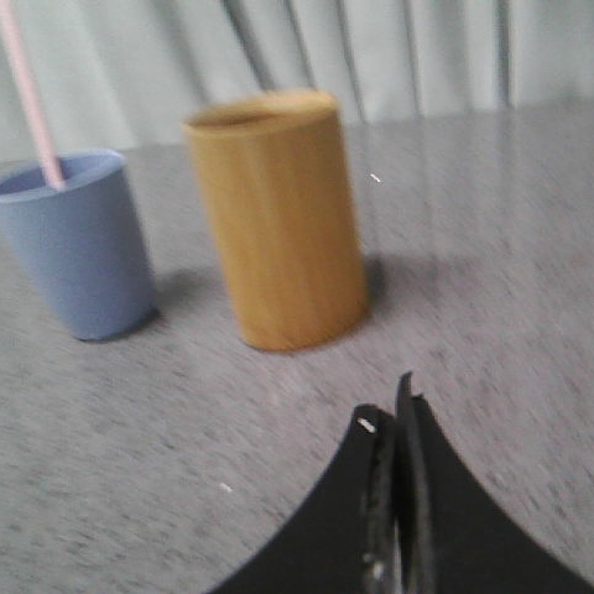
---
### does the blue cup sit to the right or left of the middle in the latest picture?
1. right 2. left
2

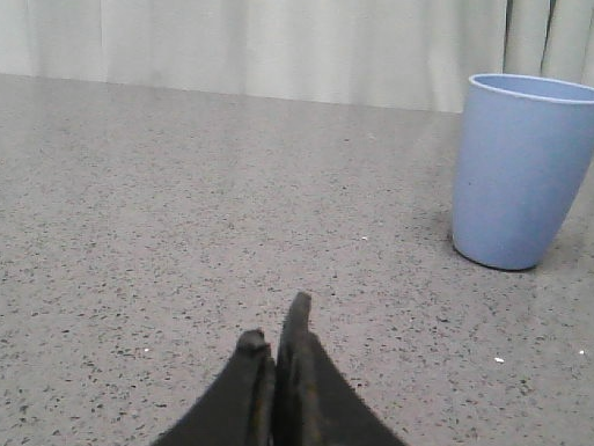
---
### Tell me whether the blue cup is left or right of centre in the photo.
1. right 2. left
1

